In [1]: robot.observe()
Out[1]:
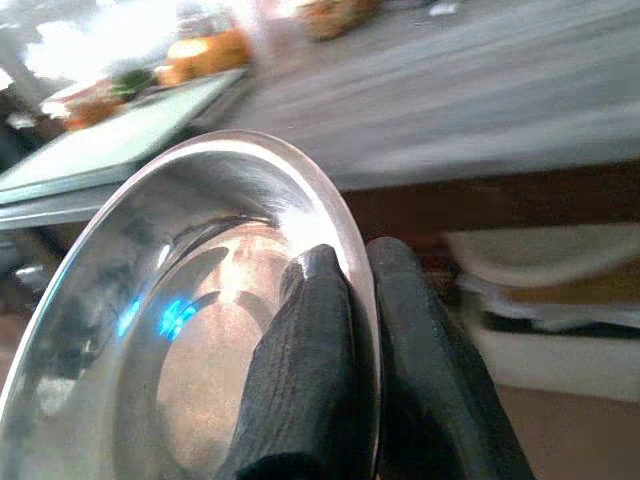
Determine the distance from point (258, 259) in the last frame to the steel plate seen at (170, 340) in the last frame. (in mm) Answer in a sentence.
My estimate is 54 millimeters.
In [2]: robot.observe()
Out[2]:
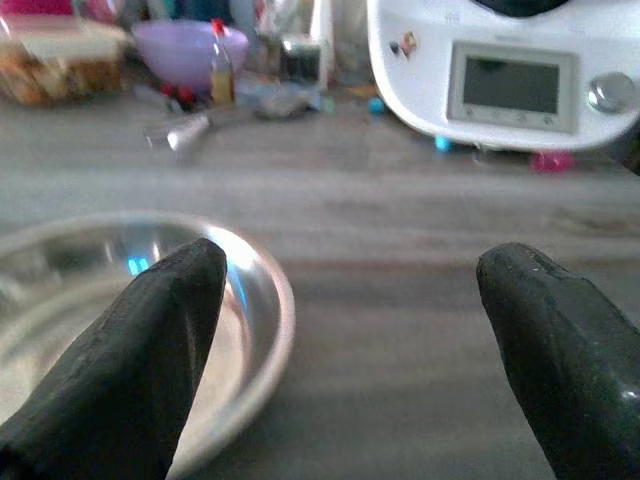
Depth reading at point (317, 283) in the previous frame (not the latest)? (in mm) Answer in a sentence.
It's roughly 75 millimeters from the lens.
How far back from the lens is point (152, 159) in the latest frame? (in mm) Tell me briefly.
Depth: 324 millimeters.
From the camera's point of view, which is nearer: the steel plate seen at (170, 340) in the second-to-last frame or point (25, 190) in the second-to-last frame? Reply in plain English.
Should be the steel plate seen at (170, 340) in the second-to-last frame.
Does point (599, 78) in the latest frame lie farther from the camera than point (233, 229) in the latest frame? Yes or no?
Yes
